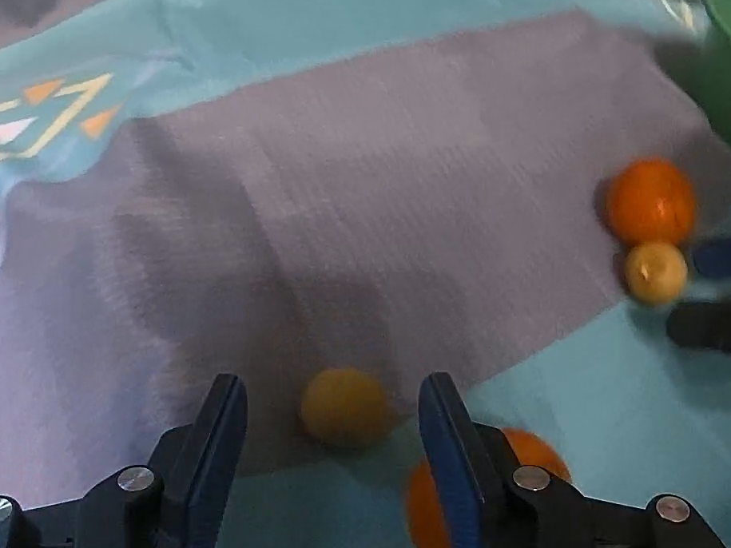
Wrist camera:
What displacement of the orange @ <651, 196>, in camera-frame left/right, up/down and forward/back, would make it coincide with the yellow-green fruit @ <345, 408>?
a. right: 5.1 inches, up: 2.7 inches, back: 1.4 inches b. left: 5.1 inches, down: 2.7 inches, back: 1.4 inches c. right: 5.1 inches, down: 2.7 inches, back: 1.4 inches d. left: 5.1 inches, up: 2.7 inches, back: 1.4 inches
b

Is the yellow-green fruit @ <345, 408> too wide for the robot's fingers, which open to 2 inches?
a. No b. Yes
a

